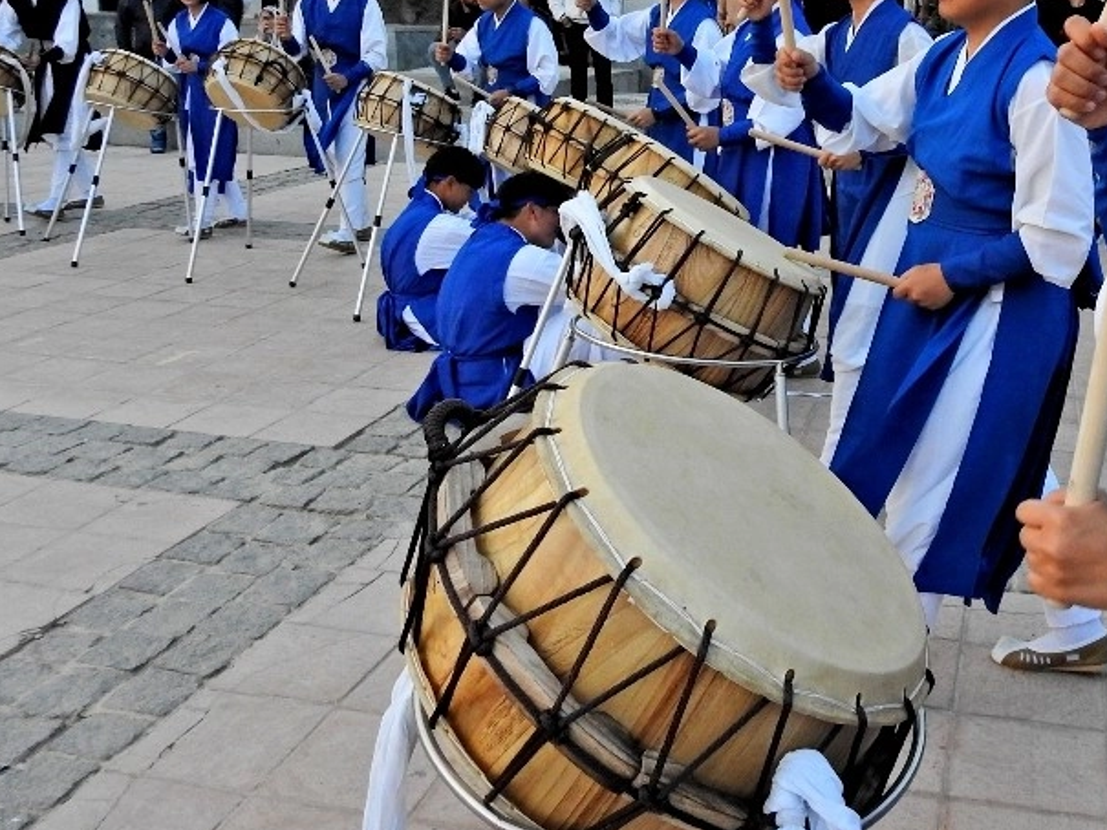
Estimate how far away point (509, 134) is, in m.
4.867
